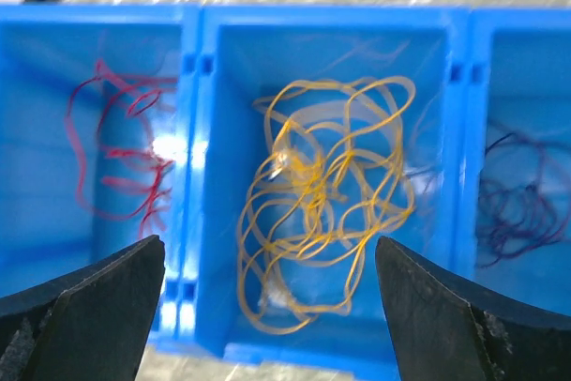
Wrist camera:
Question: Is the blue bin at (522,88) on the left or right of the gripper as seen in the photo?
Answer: right

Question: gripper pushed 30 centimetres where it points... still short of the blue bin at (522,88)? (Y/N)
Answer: N.

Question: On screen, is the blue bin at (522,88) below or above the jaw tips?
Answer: Above.

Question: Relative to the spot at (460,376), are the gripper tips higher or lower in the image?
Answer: Higher.

